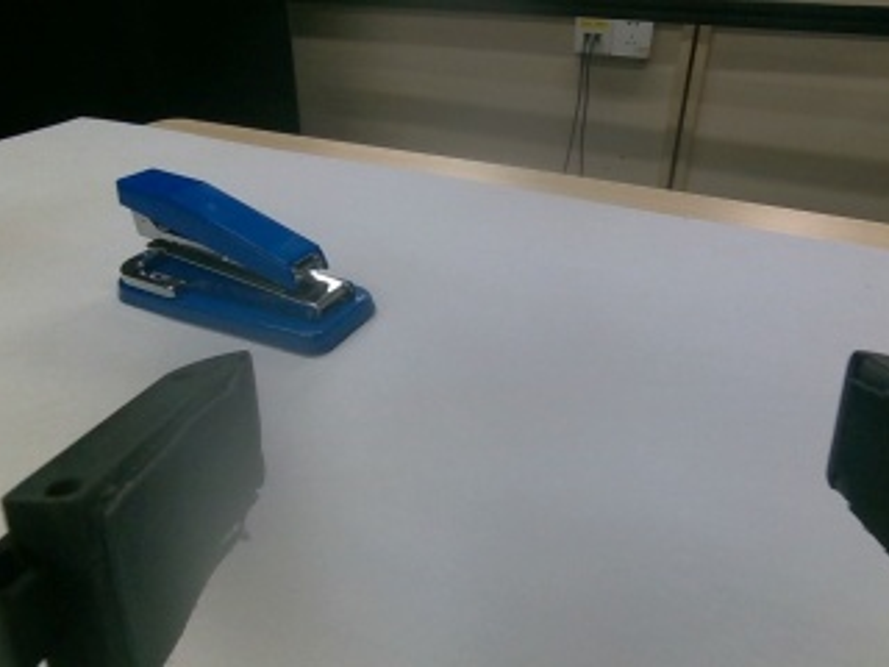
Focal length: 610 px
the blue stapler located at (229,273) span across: 5.6 centimetres
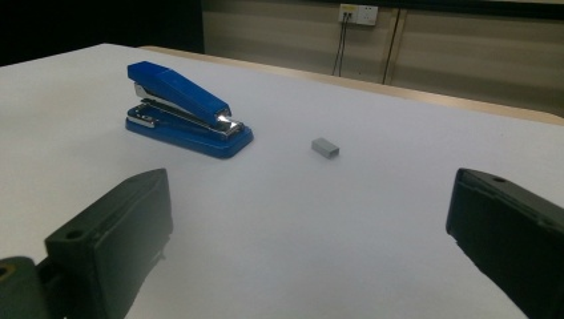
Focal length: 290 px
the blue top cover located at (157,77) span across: 2.4 centimetres
